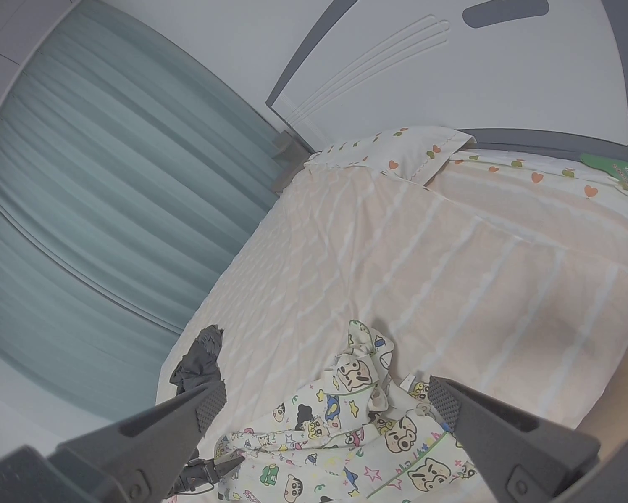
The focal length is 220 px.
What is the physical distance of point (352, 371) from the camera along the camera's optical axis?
246mm

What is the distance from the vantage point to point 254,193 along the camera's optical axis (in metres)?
1.610

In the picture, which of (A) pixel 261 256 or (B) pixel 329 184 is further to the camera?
(A) pixel 261 256

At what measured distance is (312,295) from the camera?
1.720 ft

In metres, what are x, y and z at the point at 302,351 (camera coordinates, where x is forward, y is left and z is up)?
(0.437, 0.026, -0.214)

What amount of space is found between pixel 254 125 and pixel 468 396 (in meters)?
1.794

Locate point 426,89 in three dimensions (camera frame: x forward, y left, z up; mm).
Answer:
(425, -267, 401)

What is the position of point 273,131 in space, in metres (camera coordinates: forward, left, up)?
(1.505, 0.302, 0.886)

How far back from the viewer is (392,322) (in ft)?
1.092

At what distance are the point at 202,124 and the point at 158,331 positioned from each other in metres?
1.634

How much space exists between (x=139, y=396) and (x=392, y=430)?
8.334 feet

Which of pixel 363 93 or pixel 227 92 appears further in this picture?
pixel 227 92

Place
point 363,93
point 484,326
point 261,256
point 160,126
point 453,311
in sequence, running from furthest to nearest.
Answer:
point 160,126, point 261,256, point 363,93, point 453,311, point 484,326

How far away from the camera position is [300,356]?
430 mm

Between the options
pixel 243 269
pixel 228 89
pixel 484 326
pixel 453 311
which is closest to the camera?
pixel 484 326

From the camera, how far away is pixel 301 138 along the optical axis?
4.145ft

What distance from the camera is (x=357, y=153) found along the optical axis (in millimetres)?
627

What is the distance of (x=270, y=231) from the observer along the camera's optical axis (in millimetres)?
1083

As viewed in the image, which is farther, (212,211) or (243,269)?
(212,211)

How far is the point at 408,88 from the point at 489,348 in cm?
60.2

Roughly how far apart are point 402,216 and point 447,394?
382 millimetres

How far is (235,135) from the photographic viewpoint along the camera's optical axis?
4.715 feet

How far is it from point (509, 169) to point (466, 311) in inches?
12.23
